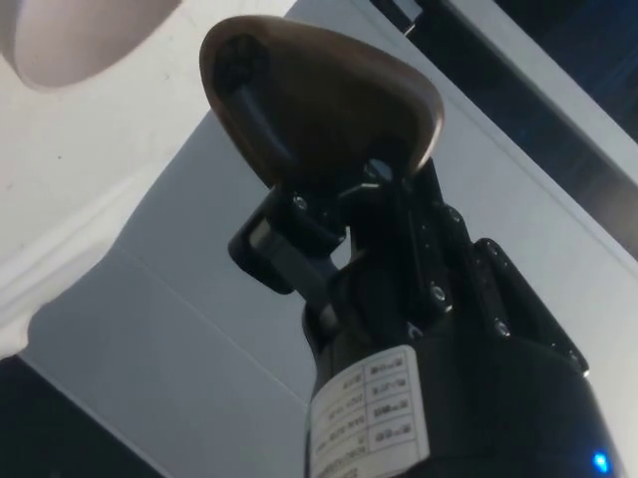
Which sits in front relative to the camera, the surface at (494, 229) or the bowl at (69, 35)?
the bowl at (69, 35)

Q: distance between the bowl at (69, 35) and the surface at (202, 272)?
about 3.8ft

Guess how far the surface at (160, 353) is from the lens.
about 4.6ft

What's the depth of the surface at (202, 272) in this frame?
about 4.5ft

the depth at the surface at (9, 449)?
about 4.1ft

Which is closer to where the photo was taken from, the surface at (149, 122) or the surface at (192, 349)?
the surface at (149, 122)

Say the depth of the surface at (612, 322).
about 4.6ft

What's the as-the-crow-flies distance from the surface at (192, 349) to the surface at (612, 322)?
about 3.2ft

